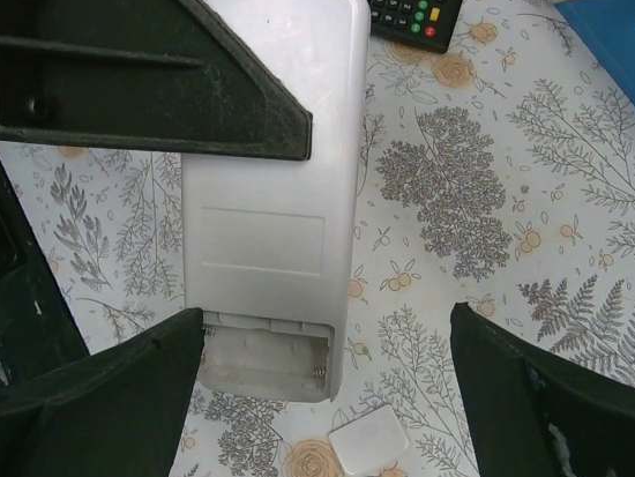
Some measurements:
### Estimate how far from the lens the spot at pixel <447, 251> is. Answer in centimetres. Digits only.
32.2

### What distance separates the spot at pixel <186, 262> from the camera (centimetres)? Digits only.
14.5

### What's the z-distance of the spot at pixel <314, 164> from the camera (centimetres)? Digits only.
13.0

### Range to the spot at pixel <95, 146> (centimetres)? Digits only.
12.3

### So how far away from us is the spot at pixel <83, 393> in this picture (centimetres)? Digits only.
8.0

